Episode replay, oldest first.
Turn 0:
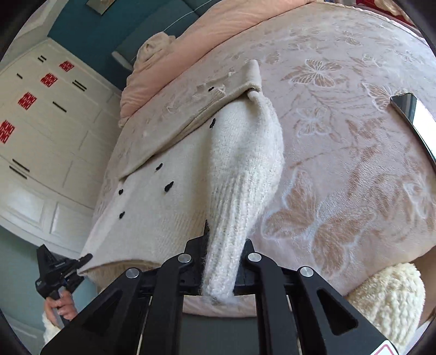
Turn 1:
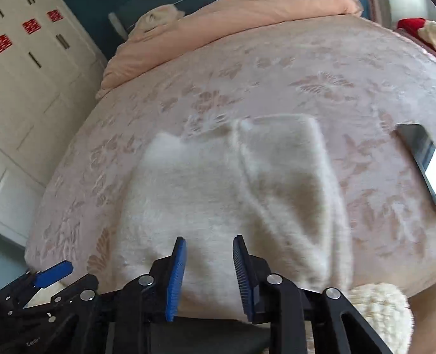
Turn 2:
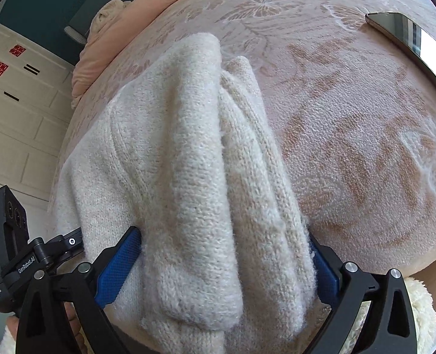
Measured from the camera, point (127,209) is 11.6 cm away.
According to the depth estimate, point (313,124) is 10.5 cm from the camera.
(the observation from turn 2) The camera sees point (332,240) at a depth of 8.3 cm.
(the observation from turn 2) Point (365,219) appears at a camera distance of 7.5 cm.
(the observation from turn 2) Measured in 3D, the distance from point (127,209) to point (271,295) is 10.3 cm.
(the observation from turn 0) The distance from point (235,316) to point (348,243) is 17.7 cm.
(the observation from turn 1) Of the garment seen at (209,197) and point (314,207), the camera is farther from the garment seen at (209,197).
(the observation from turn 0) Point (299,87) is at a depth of 26.4 cm.
